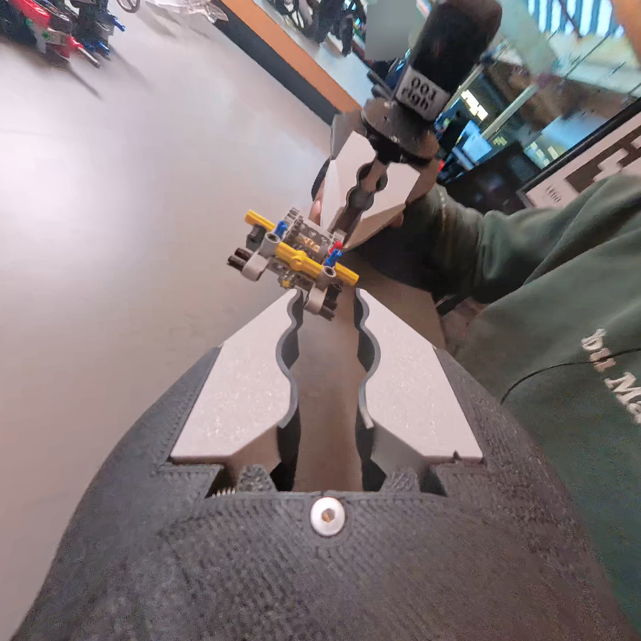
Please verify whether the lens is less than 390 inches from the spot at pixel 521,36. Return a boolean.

true

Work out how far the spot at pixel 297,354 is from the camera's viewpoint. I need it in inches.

about 4.8 inches

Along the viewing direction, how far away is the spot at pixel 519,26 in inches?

about 169.9 inches

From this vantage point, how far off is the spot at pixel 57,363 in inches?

about 4.8 inches

